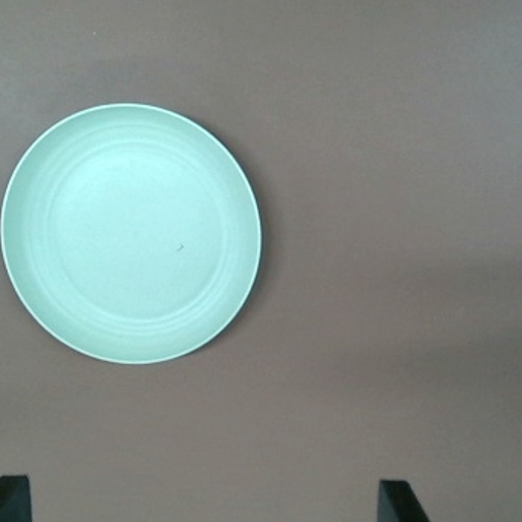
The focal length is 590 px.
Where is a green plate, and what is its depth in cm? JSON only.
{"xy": [131, 230], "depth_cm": 53.0}
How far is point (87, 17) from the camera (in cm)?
50.2
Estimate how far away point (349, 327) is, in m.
0.55
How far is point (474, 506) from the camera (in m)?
0.57
